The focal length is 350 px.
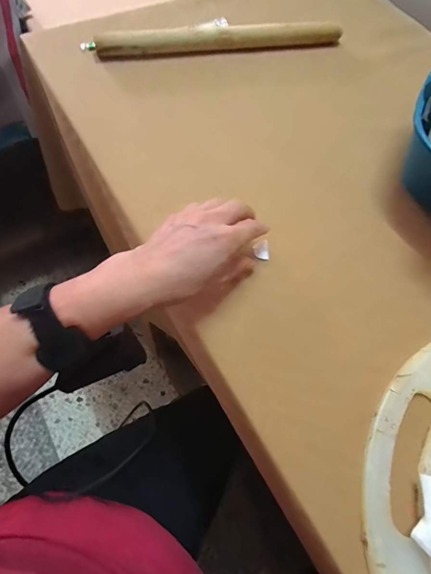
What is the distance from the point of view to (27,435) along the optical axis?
3.026ft

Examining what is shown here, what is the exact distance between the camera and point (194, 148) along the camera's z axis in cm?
44.0

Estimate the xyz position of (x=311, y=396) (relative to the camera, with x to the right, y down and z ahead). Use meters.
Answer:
(0.084, 0.096, 0.306)

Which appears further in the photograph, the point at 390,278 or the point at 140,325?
the point at 140,325

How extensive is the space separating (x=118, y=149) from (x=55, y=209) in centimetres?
60.4

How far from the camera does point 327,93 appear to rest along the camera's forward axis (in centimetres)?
48.6

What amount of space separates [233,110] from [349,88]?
17.6 cm

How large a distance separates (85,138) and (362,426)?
42.2cm

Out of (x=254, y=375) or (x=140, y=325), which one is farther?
(x=140, y=325)

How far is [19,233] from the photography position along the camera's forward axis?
2.992 ft

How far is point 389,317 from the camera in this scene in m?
0.344

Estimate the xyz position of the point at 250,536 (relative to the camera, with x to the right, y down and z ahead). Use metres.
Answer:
(0.086, 0.610, 0.857)

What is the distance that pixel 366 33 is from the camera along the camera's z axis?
1.835 ft

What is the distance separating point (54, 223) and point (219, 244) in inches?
31.81

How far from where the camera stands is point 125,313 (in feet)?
0.860

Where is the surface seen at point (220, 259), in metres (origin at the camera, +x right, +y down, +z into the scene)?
(0.004, -0.021, 0.275)

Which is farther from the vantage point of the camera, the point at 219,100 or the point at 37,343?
the point at 219,100

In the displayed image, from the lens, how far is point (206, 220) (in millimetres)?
282

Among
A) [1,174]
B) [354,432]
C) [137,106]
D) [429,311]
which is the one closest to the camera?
[354,432]

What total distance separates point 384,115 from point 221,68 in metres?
0.228

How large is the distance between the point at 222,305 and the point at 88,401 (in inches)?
31.29

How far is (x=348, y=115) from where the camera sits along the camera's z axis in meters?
0.473

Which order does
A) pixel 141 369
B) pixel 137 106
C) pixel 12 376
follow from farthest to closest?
1. pixel 141 369
2. pixel 137 106
3. pixel 12 376
